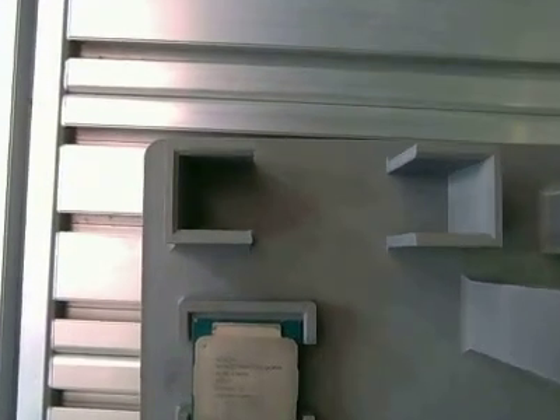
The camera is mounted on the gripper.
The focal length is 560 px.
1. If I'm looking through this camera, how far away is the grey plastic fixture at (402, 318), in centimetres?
24.8 cm
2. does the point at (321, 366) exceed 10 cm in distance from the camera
yep
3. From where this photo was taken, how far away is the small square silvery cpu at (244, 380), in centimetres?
22.6 cm
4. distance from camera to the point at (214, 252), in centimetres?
24.3 cm
